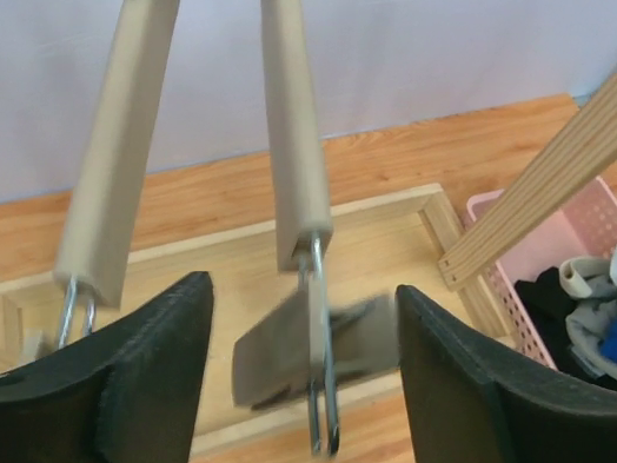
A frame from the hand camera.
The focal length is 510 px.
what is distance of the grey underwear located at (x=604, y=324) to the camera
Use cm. 57.7 cm
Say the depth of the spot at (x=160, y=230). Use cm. 66.8 cm
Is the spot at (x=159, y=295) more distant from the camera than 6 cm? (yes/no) Yes
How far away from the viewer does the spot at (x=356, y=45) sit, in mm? 629 mm
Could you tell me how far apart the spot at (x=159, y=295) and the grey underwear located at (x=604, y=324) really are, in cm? 58.9 cm
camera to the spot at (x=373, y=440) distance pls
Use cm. 57.0 cm
